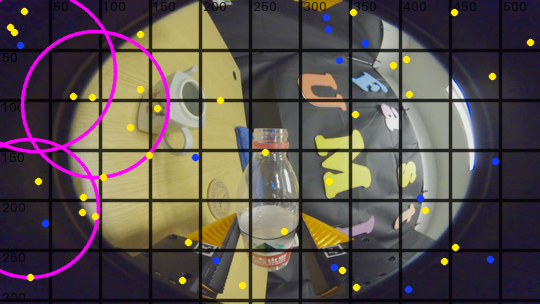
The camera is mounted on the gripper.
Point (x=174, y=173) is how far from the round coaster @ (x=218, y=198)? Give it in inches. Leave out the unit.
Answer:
4.9
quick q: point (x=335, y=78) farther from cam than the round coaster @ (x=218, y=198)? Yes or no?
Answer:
Yes.
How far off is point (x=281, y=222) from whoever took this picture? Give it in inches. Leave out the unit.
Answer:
3.9
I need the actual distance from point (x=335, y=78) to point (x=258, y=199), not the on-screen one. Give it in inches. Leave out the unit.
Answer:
42.0
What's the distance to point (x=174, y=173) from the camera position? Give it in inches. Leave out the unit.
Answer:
6.7
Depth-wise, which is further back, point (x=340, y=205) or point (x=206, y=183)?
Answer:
point (x=340, y=205)
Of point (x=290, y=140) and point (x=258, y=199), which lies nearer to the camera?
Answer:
point (x=258, y=199)
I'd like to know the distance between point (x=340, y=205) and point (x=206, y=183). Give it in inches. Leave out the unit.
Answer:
26.2
